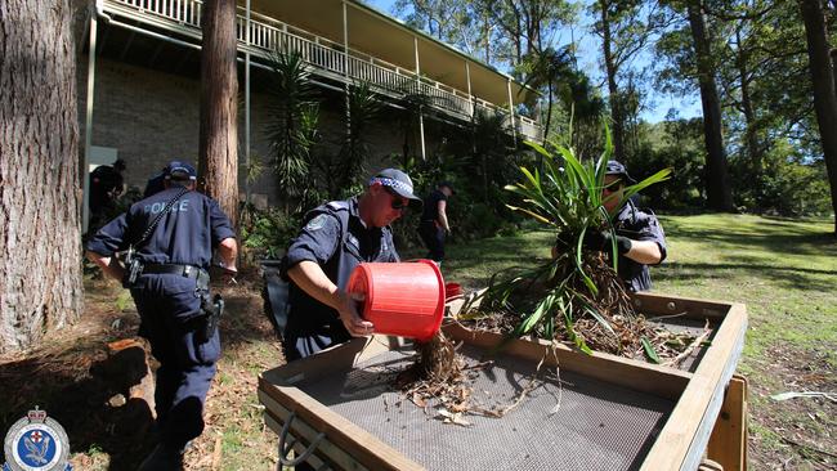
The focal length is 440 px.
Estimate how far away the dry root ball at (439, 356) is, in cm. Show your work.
Edge pixels: (439, 330), (439, 381)
Actual span: about 18.6 cm
Span in pixels = 381 - 330 = 51 px
Distance from the camera = focal length * actual span / span in pixels = 440 * 18.6 / 51 = 160.5 cm
